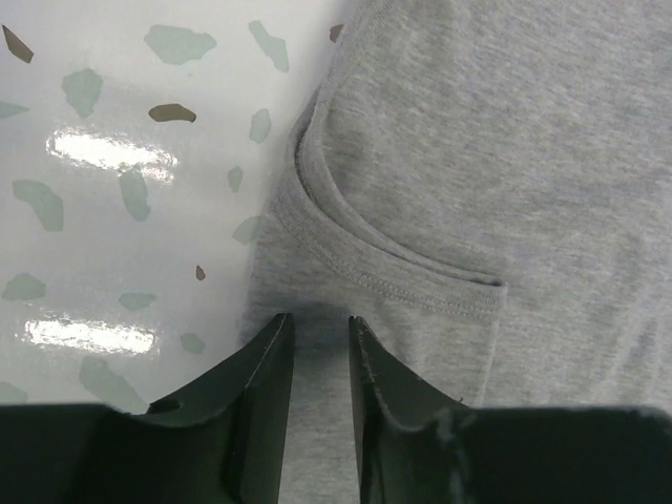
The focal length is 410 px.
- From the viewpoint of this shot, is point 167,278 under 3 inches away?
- no
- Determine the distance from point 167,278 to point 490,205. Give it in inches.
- My estimate is 5.0 inches.
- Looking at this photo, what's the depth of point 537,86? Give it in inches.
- 6.4 inches.
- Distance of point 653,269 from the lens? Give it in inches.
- It's 7.7 inches away.
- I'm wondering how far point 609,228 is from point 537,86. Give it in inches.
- Straight line: 2.9 inches.
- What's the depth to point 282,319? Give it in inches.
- 5.4 inches or so.
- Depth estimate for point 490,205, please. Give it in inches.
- The camera is 6.5 inches from point 490,205.
